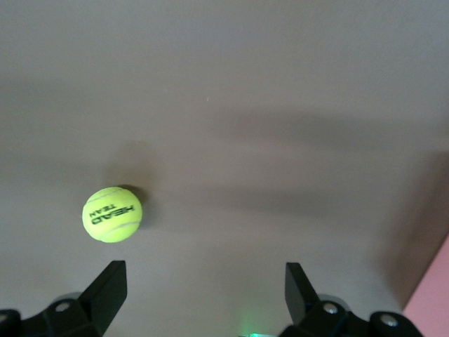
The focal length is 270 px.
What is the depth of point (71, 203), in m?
0.369
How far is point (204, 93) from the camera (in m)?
0.302
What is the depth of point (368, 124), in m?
0.312
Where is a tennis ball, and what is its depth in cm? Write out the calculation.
Location: (113, 210)
Edges: (91, 235), (132, 194)
Size in pixels = √((132 − 91)² + (235 − 194)²) = 58 px
Physical size ≈ 6.7 cm
Distance from the camera = focal length × physical size ÷ size in pixels = 270 × 6.7 ÷ 58 = 31.2 cm
